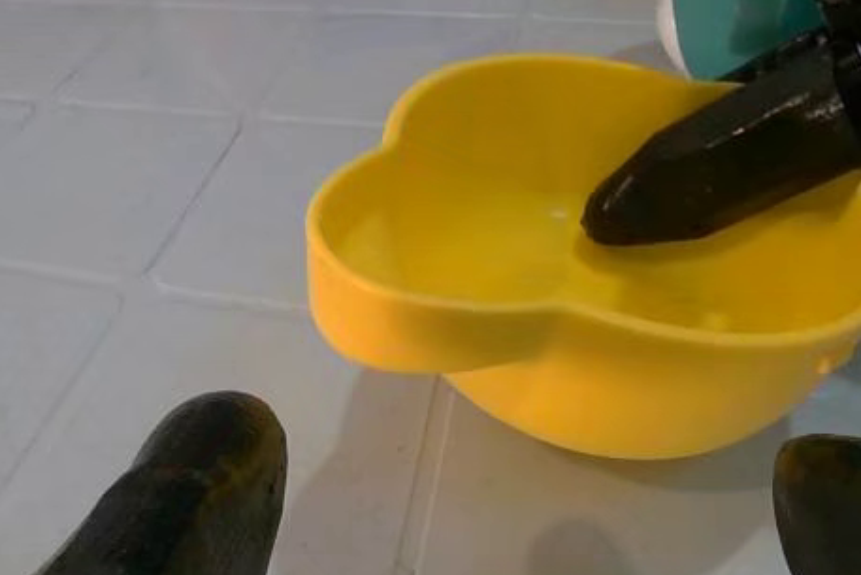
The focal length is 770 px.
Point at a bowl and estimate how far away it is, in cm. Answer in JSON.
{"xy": [458, 270], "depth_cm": 20.6}
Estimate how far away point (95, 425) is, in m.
0.218
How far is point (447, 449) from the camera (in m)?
0.202
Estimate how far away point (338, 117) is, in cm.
32.4
